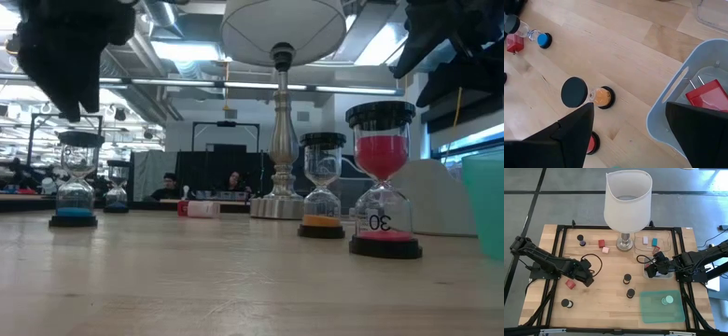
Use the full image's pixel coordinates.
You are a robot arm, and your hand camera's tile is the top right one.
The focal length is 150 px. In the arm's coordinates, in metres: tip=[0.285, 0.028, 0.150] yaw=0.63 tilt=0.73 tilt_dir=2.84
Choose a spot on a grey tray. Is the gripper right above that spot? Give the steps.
Grey tray: pixel (674, 93)
Where the gripper would land: (663, 111)
Gap right in the image ≈ 0.012 m
Gap up in the image ≈ 0.026 m
Image right, in the arm's axes = (cos(yaw), sin(yaw)) = (cos(0.63), sin(0.63)) = (0.808, 0.589)
Image up, in the arm's axes = (-sin(yaw), cos(yaw)) = (-0.589, 0.808)
Move = gap right * image right + gap up * image up = 0.012 * (0.808, 0.589) + 0.026 * (-0.589, 0.808) = (-0.006, 0.028) m
New position = tip + move = (0.285, 0.028) + (-0.006, 0.028) = (0.279, 0.056) m
Length of the move = sqrt((-0.006)^2 + 0.028^2) = 0.029 m
Lined up (within 0.02 m)? 0.029 >= 0.02, so no
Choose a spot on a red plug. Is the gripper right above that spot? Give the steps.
Red plug: pixel (709, 95)
Where the gripper would land: (663, 111)
Gap right in the image ≈ 0.058 m
Gap up in the image ≈ 0.021 m
Image right, in the arm's axes = (cos(yaw), sin(yaw)) = (cos(0.63), sin(0.63)) = (0.808, 0.589)
Image up, in the arm's axes = (-sin(yaw), cos(yaw)) = (-0.589, 0.808)
Move = gap right * image right + gap up * image up = 0.058 * (0.808, 0.589) + 0.021 * (-0.589, 0.808) = (0.034, 0.051) m
New position = tip + move = (0.285, 0.028) + (0.034, 0.051) = (0.319, 0.079) m
Length of the move = sqrt(0.034^2 + 0.051^2) = 0.061 m
Lined up (within 0.02 m)? 0.061 >= 0.02, so no
